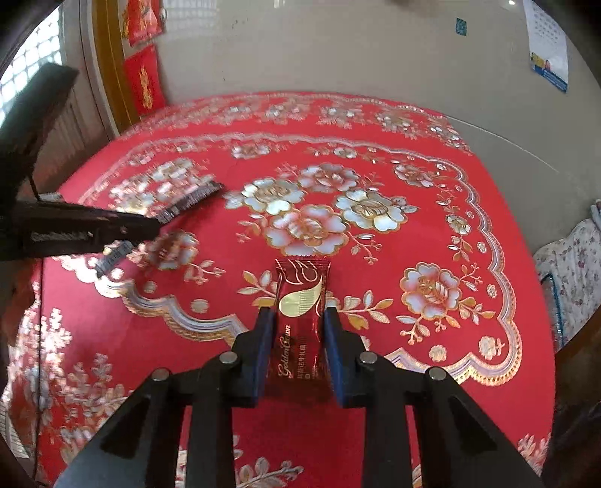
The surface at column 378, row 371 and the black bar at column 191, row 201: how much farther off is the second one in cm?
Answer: 12.2
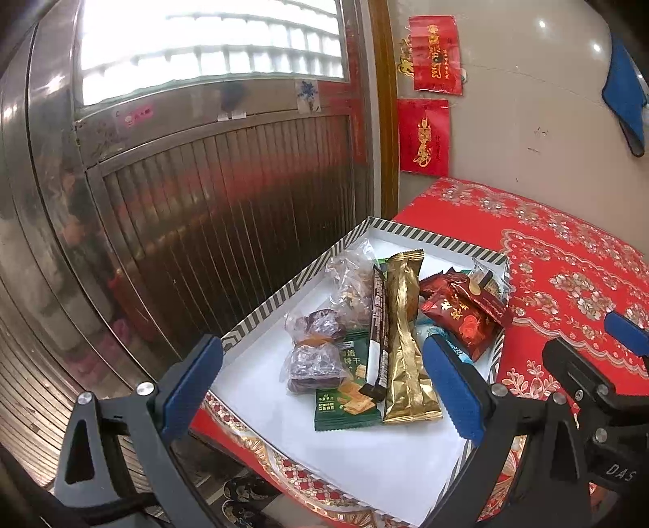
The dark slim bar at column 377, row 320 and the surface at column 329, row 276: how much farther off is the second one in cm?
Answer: 7.5
